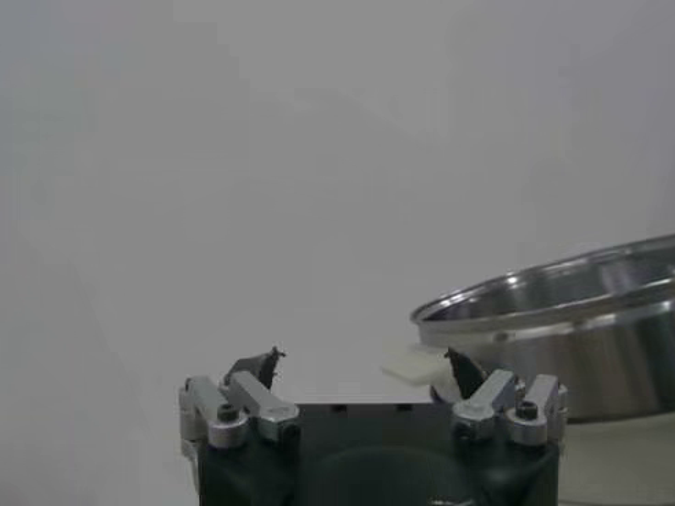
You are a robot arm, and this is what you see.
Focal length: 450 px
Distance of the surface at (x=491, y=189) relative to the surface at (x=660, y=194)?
I'd say 333 millimeters.
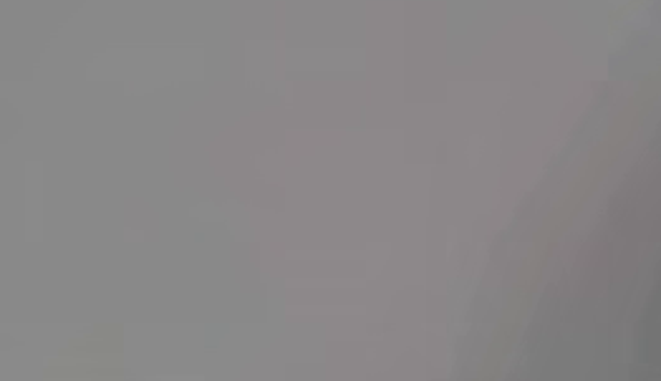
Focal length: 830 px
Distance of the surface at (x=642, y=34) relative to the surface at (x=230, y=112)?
I'd say 301 millimeters.
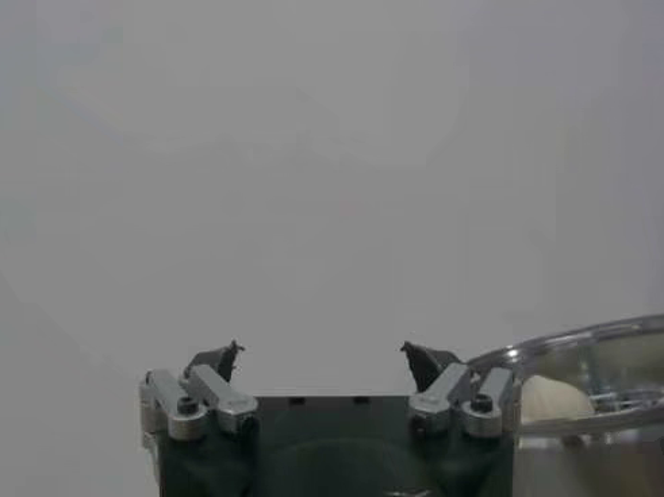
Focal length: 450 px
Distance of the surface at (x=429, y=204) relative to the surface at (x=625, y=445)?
I'd say 540 millimeters.
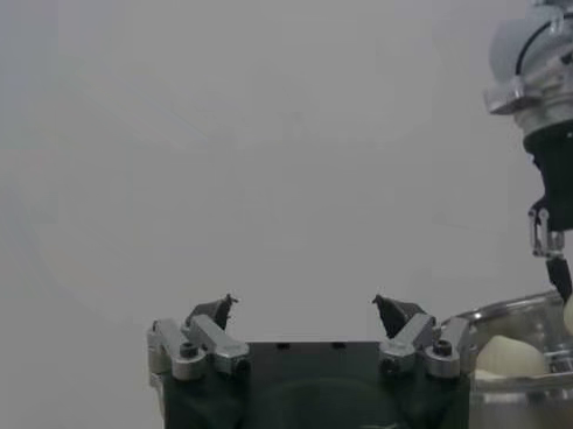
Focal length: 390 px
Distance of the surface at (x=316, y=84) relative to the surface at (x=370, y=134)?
I'd say 145 millimeters.
